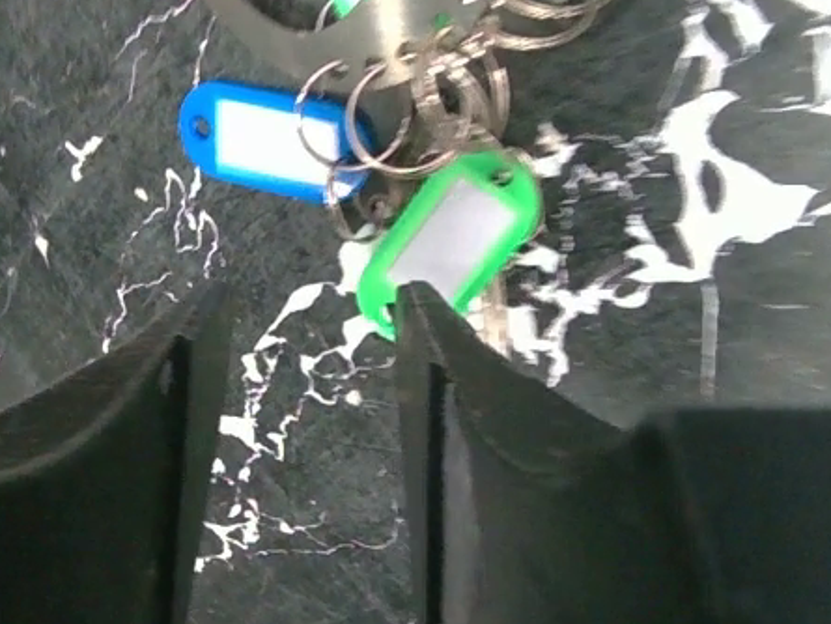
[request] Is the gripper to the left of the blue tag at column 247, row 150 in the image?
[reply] No.
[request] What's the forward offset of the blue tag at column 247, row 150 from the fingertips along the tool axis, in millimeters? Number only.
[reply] 40
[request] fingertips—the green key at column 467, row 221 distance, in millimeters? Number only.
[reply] 34
